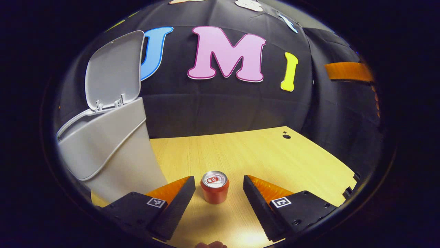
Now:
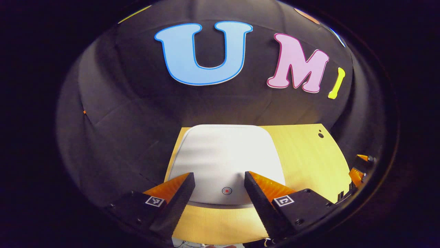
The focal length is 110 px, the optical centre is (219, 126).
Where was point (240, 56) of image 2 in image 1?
[158, 54]
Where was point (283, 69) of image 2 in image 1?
[204, 57]
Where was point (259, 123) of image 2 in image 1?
[200, 131]
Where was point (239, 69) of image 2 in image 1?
[157, 66]
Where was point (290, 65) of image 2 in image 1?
[212, 52]
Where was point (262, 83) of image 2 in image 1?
[184, 77]
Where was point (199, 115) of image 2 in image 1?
hidden
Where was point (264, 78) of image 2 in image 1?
[185, 70]
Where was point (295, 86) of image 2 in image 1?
[226, 74]
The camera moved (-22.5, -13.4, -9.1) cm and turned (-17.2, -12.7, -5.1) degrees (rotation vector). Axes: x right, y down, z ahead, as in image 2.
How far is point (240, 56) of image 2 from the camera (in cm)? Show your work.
Match in image 1: (158, 54)
Lens distortion: too large to triangulate
Depth ≈ 31.7 cm
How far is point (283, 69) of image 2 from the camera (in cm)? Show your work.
Match in image 1: (204, 57)
Lens distortion: too large to triangulate
Depth ≈ 34.4 cm
